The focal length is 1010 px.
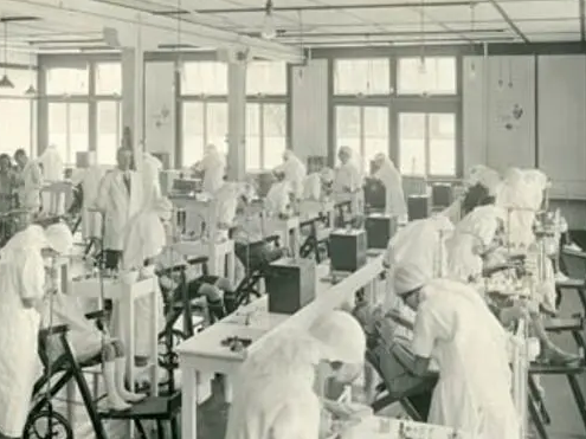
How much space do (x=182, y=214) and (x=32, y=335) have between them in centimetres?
729

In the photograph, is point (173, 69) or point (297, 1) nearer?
point (297, 1)

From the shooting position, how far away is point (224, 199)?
968 cm

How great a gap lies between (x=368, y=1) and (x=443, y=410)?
6.26m

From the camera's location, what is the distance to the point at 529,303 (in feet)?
19.2

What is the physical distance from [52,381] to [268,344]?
3.48 metres

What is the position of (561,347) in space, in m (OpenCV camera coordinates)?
(2.19, 1.04, 8.34)

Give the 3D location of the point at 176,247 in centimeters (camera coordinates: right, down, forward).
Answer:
(-107, 26, 930)

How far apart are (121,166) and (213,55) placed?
8.03m

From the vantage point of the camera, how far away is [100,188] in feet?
33.3

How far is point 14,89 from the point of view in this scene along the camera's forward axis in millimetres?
17713

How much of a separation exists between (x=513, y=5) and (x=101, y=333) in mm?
6025

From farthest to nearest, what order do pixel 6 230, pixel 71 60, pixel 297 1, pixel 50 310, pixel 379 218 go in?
pixel 71 60
pixel 6 230
pixel 297 1
pixel 379 218
pixel 50 310

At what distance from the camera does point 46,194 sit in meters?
15.4

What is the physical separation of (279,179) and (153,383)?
6448 millimetres

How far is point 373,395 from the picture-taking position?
20.1 feet

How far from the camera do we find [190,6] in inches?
388

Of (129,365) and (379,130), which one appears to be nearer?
(129,365)

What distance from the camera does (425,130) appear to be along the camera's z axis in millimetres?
16245

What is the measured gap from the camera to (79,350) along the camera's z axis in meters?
5.43

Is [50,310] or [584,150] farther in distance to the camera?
[584,150]

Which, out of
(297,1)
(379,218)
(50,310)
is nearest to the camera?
(50,310)

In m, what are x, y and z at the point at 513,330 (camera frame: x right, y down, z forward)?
(1.17, 0.59, 5.43)
